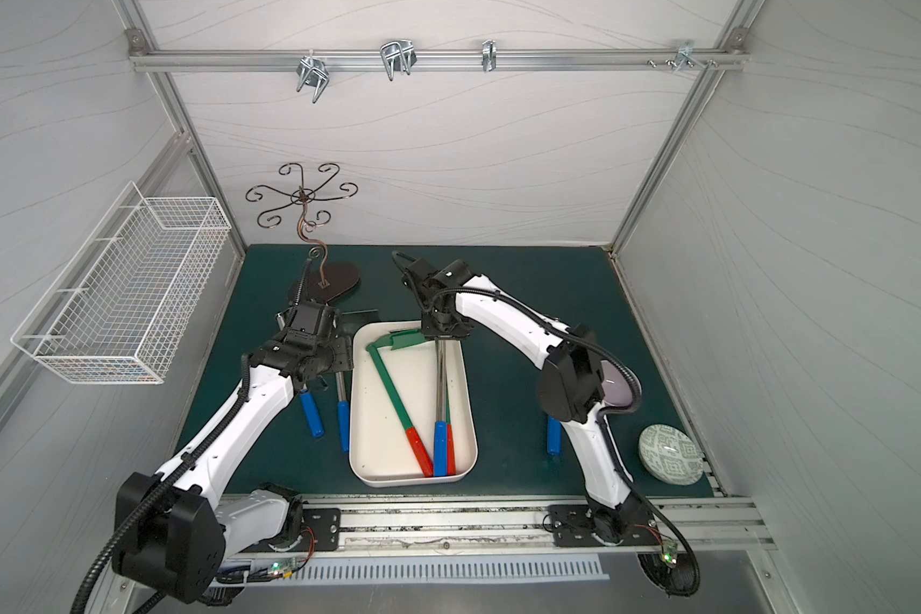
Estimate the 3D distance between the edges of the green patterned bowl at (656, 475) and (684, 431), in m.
0.110
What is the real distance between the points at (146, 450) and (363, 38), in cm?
96.4
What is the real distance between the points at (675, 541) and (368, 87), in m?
1.100
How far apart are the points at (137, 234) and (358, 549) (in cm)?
73.1
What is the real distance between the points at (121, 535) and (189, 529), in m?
0.086
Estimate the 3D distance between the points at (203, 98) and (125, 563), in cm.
88.9
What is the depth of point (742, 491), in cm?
81.0
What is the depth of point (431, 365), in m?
0.968
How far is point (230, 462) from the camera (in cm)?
45.4
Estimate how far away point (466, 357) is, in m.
0.910
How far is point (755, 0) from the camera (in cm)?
74.5
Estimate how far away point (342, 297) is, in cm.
111.2
